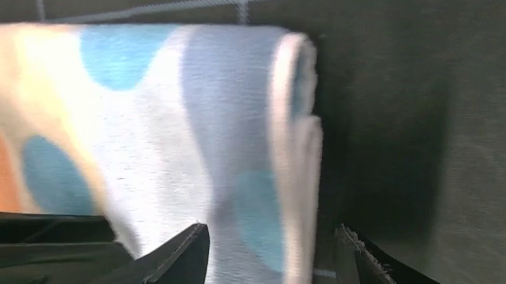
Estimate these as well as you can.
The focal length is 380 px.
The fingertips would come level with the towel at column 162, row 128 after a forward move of 1 in.
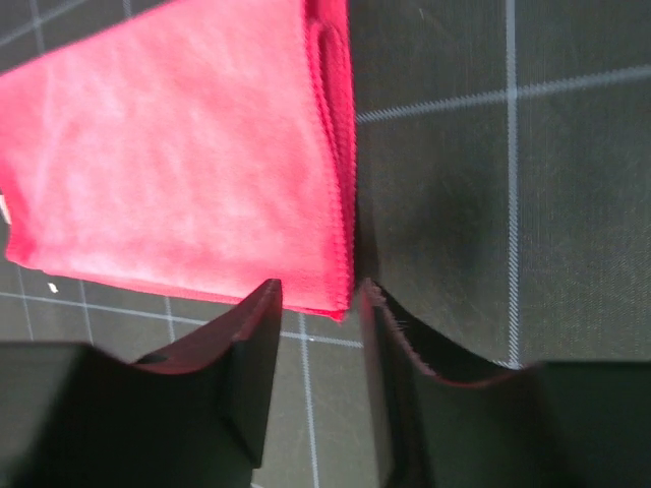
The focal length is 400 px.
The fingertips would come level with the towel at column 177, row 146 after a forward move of 4 in.
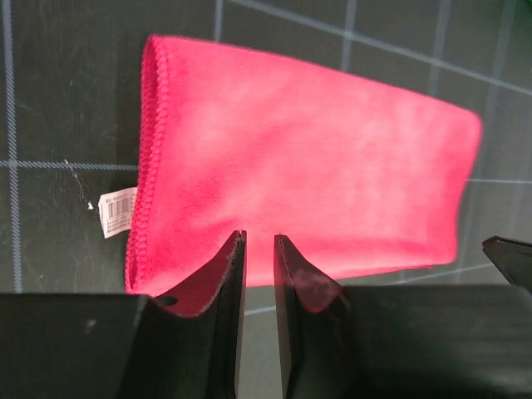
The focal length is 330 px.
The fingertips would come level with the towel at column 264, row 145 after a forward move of 3 in.
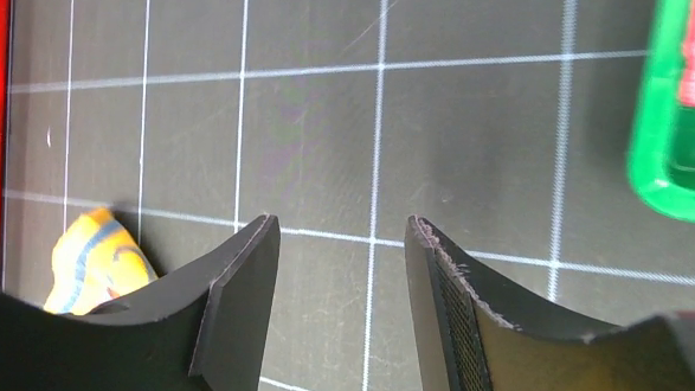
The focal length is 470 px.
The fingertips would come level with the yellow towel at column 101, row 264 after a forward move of 4 in.
